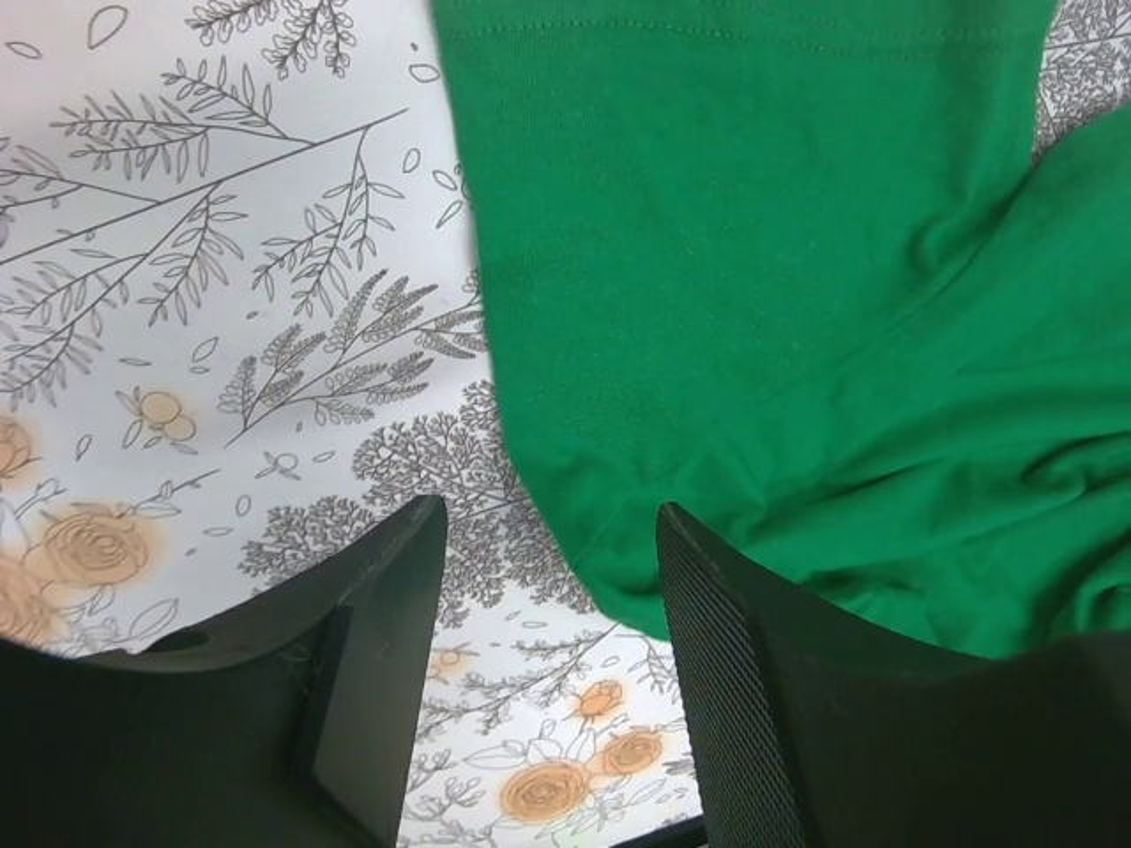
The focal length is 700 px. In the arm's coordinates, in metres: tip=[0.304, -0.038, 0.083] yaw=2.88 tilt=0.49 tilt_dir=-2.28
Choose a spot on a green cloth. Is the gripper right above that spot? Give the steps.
Green cloth: pixel (799, 304)
Spot straight below the gripper: (497, 396)
Offset right in the picture ≈ 0.094 m
Offset up in the picture ≈ 0.024 m
Picture right, in the arm's axes = (cos(yaw), sin(yaw)) = (cos(2.88), sin(2.88)) = (-0.966, 0.259)
Picture up, in the arm's axes = (-sin(yaw), cos(yaw)) = (-0.259, -0.966)
Move = offset right · picture right + offset up · picture up = 0.094 · (-0.966, 0.259) + 0.024 · (-0.259, -0.966) = (-0.097, 0.001) m
Goal = tip + move = (0.304, -0.038) + (-0.097, 0.001) = (0.207, -0.037) m
Distance to move = √((-0.097)² + 0.001²) = 0.097 m
Lined up (within 0.02 m)? 0.097 ≥ 0.02, so no
